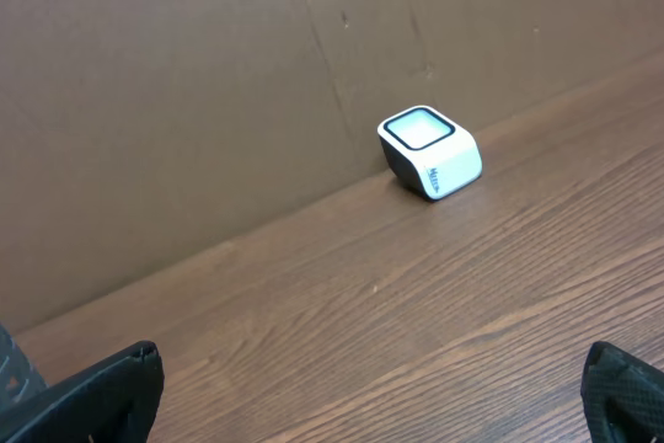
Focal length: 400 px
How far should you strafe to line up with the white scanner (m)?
Around 0.079 m to the right.

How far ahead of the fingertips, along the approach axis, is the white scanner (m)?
0.410 m ahead.

